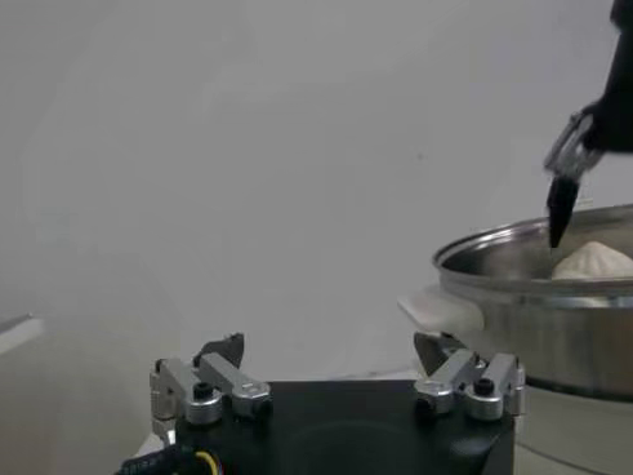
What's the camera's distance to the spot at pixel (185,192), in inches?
Roughly 25.8 in.

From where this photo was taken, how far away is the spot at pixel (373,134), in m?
I'd say 0.647 m.

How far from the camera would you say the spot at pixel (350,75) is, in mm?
Depth: 637 mm.

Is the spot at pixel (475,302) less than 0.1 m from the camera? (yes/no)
No.

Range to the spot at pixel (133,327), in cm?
Around 68.0 cm.

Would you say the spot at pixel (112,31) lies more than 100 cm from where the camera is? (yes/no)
No.

